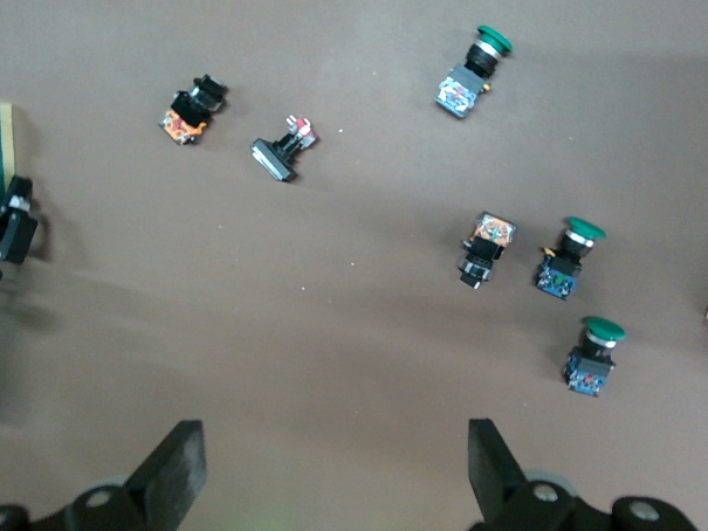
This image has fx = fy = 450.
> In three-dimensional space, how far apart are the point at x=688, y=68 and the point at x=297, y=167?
15.2 in
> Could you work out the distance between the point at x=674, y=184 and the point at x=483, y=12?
9.7 in
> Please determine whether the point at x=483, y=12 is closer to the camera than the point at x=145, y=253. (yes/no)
Yes
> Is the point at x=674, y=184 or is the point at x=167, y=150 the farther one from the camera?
The point at x=167, y=150
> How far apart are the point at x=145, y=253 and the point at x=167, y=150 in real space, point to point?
5.2 in
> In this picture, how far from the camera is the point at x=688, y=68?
15.8 in
